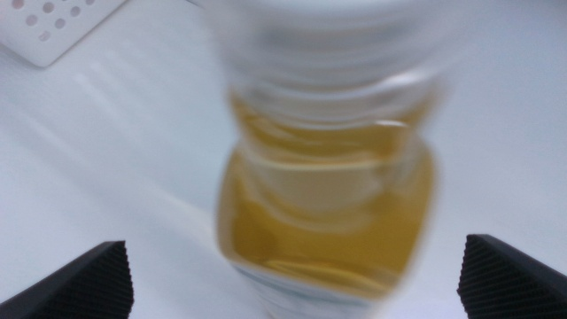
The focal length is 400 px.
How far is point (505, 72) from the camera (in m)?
0.283
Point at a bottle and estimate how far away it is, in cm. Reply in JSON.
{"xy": [335, 63], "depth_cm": 30.3}
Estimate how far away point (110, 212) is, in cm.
24.3
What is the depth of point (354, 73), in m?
0.298
